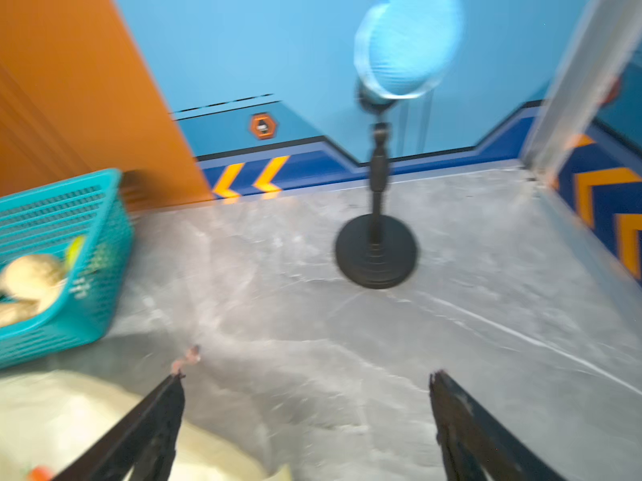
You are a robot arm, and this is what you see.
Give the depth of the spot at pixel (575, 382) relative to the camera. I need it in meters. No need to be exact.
0.28 m

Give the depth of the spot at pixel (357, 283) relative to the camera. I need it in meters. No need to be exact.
0.36 m

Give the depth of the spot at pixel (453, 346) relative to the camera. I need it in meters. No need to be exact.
0.31 m

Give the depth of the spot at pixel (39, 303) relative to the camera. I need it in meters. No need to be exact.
0.36 m

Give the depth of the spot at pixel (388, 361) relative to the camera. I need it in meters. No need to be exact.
0.30 m

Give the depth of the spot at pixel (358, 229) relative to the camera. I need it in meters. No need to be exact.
0.41 m

